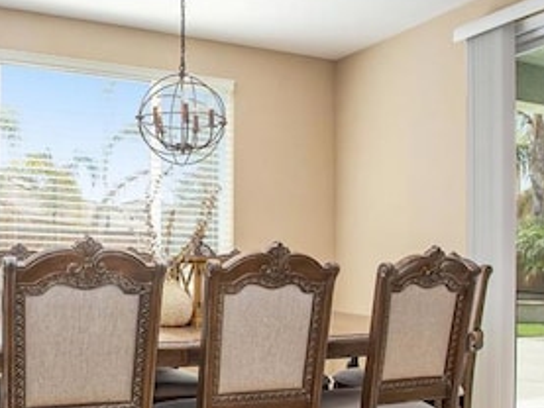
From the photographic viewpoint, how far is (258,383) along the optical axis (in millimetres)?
2245

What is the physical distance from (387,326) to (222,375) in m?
0.70

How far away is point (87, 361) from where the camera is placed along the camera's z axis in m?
1.91

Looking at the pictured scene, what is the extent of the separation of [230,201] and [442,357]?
2.89 metres

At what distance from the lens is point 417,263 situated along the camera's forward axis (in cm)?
256

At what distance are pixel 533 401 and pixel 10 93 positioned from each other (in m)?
3.89

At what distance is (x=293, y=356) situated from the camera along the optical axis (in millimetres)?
2307

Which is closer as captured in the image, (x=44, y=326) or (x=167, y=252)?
(x=44, y=326)

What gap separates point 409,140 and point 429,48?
0.64 meters

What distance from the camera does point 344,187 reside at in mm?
5695

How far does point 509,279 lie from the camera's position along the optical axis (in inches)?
165

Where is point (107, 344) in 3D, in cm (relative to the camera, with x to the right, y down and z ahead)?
(-50, 42, 193)

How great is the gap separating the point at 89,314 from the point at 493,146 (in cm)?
311

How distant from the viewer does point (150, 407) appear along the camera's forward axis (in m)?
2.01

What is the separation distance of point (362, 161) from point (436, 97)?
2.92 ft

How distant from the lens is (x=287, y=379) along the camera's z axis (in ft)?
7.57

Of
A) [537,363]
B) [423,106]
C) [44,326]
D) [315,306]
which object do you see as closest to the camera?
[44,326]

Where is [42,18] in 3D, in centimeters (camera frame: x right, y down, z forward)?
(-163, -130, 464)

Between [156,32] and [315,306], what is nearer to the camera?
[315,306]

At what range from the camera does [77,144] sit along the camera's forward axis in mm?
4703

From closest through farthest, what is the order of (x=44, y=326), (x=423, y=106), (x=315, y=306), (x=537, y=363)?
(x=44, y=326) < (x=315, y=306) < (x=537, y=363) < (x=423, y=106)

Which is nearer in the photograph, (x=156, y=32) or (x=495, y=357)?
(x=495, y=357)

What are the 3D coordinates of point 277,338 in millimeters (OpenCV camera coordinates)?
(15, 464, 2264)
